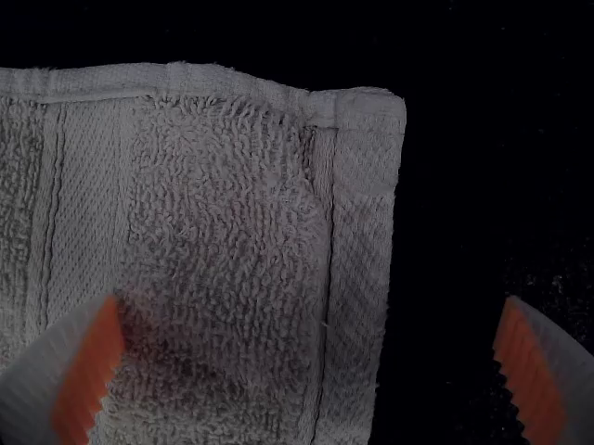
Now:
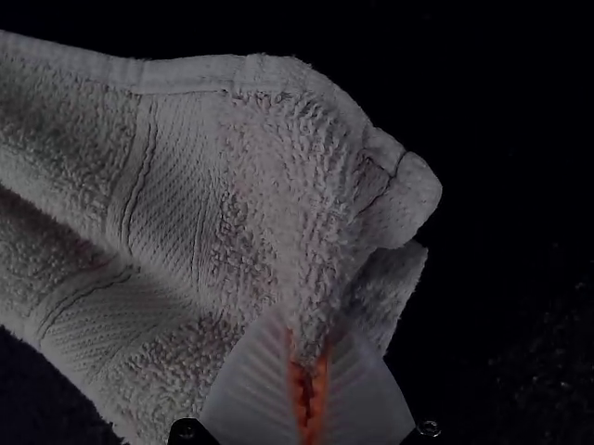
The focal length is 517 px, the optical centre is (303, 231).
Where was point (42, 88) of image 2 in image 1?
out of view
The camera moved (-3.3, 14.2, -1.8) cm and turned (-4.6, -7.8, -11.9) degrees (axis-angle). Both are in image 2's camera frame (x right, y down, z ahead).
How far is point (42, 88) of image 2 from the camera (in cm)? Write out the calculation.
Match in image 1: out of view, so can't triangulate
Depth ≈ 15.5 cm
